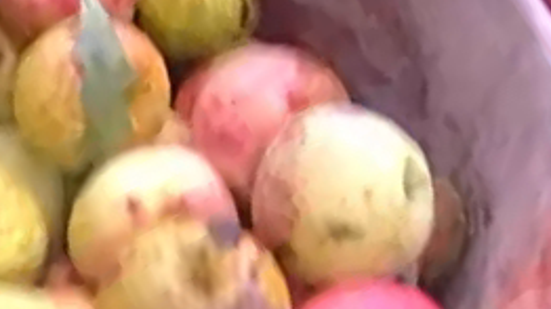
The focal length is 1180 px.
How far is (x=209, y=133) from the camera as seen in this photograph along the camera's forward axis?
0.520 metres

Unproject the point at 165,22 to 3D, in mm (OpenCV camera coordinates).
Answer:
(-54, -64, 568)

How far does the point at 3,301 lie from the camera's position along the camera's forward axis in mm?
401

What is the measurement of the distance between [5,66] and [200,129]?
10.5 cm

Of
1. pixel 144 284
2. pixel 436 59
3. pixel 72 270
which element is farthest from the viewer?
pixel 436 59

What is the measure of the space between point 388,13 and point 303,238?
0.487 feet

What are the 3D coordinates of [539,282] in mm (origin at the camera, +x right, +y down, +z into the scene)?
(94, 46, 434)

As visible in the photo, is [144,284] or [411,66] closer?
[144,284]

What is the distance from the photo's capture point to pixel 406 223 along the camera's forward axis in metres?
0.465

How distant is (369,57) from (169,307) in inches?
8.71

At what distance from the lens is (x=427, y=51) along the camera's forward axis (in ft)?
1.816

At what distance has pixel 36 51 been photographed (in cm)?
51.2

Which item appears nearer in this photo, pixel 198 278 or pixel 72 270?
pixel 198 278

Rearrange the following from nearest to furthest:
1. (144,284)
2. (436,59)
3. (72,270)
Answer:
(144,284) < (72,270) < (436,59)

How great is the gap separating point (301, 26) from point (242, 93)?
0.434 feet

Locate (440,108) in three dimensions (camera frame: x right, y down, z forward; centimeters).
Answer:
(7.6, -2.1, 55.2)

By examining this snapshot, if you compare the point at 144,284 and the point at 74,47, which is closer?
the point at 144,284

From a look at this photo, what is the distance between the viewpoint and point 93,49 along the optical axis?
49.8 centimetres

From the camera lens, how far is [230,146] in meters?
0.513

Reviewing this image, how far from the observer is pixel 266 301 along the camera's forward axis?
429mm

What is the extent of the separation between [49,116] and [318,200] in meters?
0.126

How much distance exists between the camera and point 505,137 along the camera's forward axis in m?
0.505

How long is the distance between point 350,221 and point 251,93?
0.274 feet
